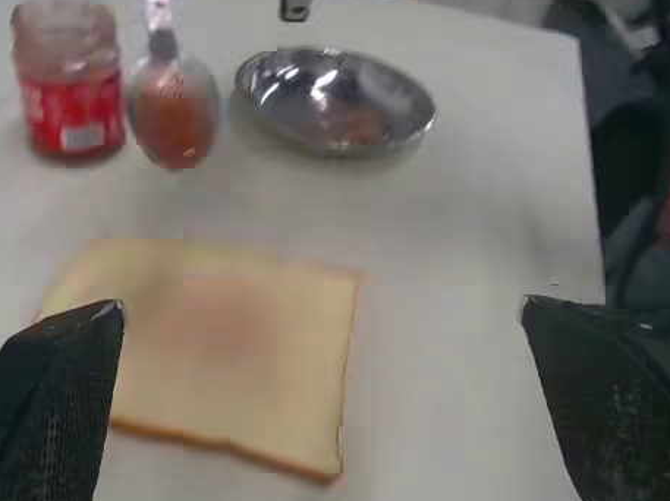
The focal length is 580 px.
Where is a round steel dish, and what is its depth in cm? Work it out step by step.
Pixel: (337, 101)
Edges: (235, 85), (433, 121)
Apparent size = sqrt((433 - 235)^2 + (121 - 85)^2) = 201 px
Real size: about 13.5 cm
Depth = focal length * real size / apparent size = 580 * 13.5 / 201 = 39.0 cm
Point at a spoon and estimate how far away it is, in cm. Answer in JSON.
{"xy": [175, 101], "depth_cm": 17.2}
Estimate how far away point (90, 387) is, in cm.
8.3
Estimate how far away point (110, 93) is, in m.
0.32
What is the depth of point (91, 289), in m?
0.25
